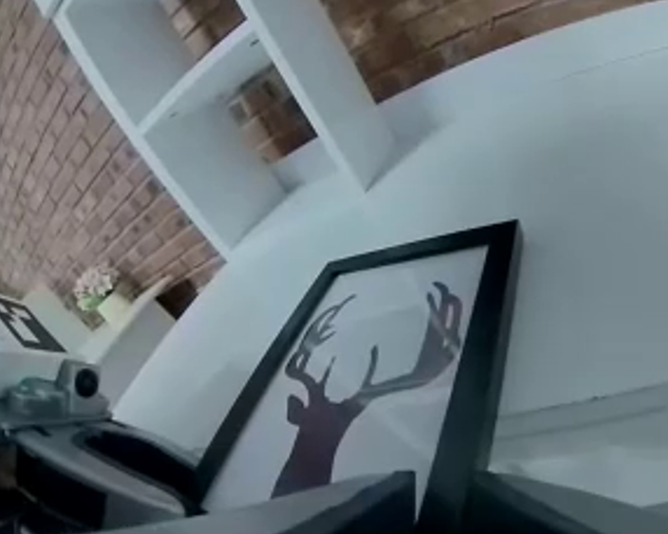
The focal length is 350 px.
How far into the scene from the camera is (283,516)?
7.6cm

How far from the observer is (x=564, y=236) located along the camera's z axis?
175mm

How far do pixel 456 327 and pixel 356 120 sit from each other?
453 mm

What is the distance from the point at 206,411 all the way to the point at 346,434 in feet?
0.57

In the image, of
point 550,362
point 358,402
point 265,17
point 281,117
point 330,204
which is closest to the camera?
point 550,362

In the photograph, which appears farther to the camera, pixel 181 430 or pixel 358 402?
pixel 181 430

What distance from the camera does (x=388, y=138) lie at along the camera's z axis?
0.62m

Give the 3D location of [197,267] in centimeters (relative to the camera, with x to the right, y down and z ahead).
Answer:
(-43.6, -0.4, 116.1)

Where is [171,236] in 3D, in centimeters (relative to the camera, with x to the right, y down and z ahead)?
(-50.3, -9.7, 111.8)

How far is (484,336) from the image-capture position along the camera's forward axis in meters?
0.13

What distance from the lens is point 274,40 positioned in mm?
401

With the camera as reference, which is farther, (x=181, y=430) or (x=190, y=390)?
(x=190, y=390)

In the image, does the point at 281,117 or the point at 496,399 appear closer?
the point at 496,399

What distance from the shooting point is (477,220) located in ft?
0.81

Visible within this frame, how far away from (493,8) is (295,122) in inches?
18.21

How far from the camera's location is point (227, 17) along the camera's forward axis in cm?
69.2

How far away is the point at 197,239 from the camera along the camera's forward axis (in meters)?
1.09

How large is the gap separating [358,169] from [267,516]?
451 mm

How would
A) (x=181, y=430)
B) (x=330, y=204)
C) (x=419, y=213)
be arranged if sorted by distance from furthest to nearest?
(x=330, y=204), (x=419, y=213), (x=181, y=430)

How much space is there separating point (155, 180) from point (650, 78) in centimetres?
112.6

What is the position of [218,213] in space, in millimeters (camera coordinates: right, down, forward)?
(-200, -92, 629)

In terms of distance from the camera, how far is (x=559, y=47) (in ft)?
1.47

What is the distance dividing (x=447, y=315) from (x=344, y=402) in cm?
5.9
